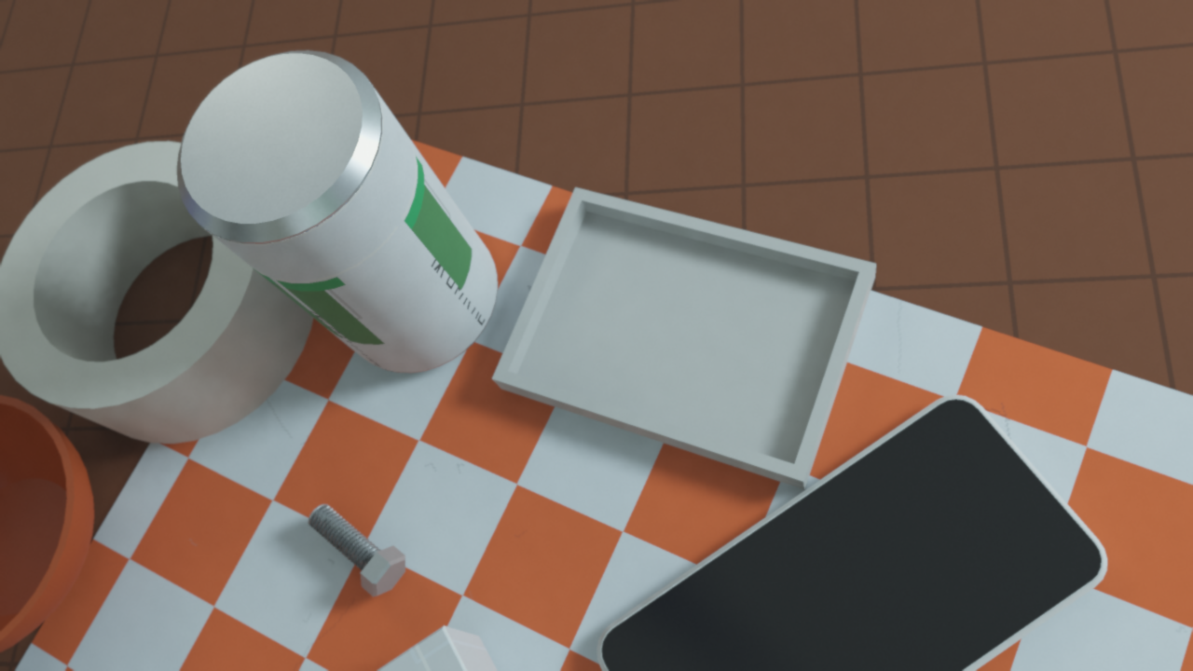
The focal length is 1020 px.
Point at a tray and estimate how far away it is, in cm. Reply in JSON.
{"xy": [689, 333], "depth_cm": 37.7}
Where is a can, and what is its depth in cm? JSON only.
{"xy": [337, 210], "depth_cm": 29.0}
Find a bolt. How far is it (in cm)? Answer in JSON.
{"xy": [360, 551], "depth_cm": 36.4}
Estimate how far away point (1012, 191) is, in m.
0.374
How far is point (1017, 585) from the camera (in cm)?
31.7
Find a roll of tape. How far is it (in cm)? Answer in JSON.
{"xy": [87, 289], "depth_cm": 42.2}
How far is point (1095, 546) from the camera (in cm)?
31.6
